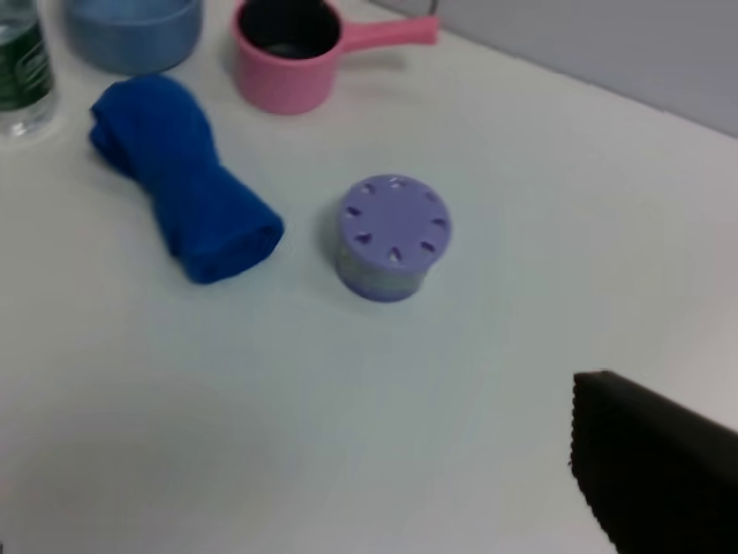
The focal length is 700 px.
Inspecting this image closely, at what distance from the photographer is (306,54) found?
1.854ft

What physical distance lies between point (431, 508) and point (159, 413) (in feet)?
0.520

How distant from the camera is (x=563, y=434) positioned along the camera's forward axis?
0.420m

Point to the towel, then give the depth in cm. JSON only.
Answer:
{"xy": [179, 196], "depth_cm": 42.7}

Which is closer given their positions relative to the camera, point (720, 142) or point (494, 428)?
point (494, 428)

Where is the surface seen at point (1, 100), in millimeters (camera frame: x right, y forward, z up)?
(-238, 458, 114)

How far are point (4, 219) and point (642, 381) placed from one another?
41.9cm

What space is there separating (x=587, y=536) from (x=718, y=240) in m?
0.262

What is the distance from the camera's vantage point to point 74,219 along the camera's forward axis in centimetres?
46.0

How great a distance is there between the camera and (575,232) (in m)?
0.514

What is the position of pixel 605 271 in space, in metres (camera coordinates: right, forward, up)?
(0.165, 0.496, 0.004)

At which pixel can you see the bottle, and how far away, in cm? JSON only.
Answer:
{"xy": [21, 69], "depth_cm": 44.6}

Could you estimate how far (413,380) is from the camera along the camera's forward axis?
42.6 cm

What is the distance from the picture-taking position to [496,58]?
618 mm

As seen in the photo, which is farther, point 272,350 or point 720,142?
point 720,142

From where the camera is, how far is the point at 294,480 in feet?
1.252

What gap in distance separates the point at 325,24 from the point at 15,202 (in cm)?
25.7

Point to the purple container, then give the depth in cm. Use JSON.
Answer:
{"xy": [392, 237], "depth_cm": 42.1}

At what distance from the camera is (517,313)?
466mm
